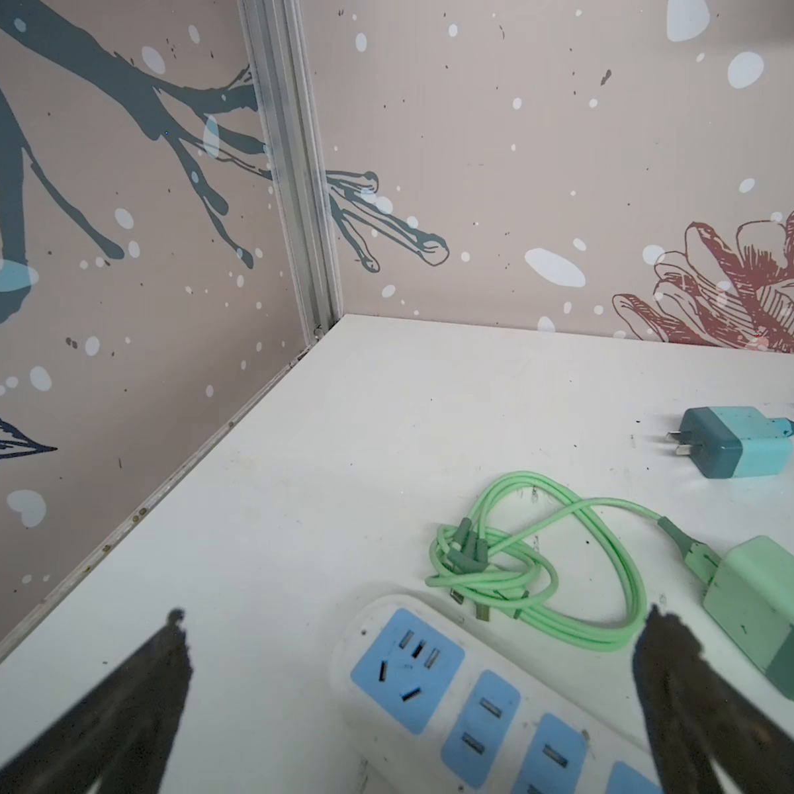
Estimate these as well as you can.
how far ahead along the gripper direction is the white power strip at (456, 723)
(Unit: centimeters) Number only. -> 3.0
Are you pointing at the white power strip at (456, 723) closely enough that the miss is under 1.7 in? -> no
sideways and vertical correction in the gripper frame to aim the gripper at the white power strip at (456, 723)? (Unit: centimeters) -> 1.8 to the right, 8.2 down
